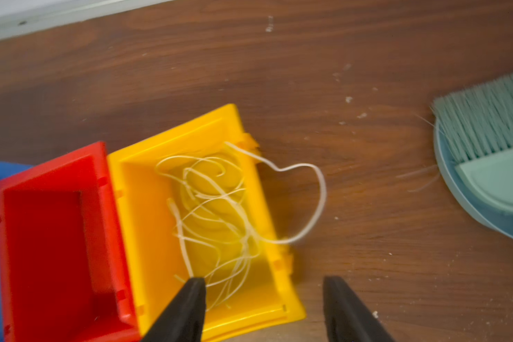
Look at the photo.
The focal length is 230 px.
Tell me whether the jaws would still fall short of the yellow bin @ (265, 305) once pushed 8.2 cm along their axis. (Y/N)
N.
